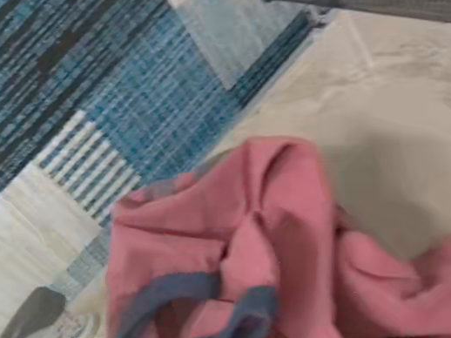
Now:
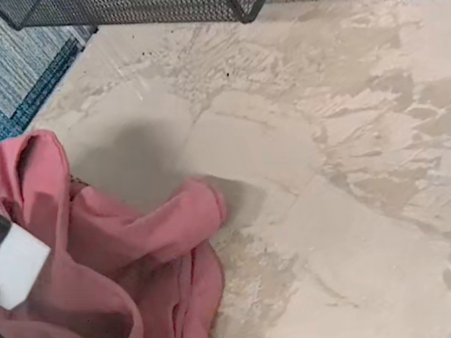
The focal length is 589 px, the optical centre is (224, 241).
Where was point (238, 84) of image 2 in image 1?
out of view
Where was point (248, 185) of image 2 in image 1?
out of view
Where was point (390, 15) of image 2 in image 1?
out of view
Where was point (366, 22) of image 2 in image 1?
out of view
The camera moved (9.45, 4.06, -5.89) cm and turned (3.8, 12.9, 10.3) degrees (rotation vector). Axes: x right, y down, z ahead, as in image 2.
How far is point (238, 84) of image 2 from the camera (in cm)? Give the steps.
Same point in image 1: out of view, so can't triangulate
Depth: about 50.7 cm
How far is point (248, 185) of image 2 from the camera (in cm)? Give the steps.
Same point in image 1: out of view, so can't triangulate
Depth: about 43.3 cm
